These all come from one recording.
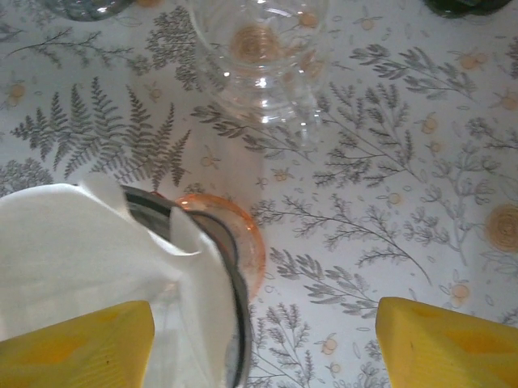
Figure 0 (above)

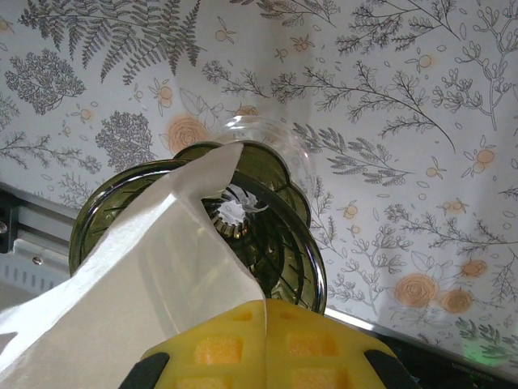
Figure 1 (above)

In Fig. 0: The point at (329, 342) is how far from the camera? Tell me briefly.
The point at (329, 342) sits 26.2 centimeters from the camera.
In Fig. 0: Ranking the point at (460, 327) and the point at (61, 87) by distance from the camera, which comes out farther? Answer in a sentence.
Out of the point at (460, 327) and the point at (61, 87), the one further from the camera is the point at (61, 87).
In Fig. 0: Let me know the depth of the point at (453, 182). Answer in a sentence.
Relative to the camera, the point at (453, 182) sits at a depth of 26.0 centimeters.
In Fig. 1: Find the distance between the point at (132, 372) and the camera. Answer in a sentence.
The camera sees the point at (132, 372) at a depth of 5.7 centimeters.
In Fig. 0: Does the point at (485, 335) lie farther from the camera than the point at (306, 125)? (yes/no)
no
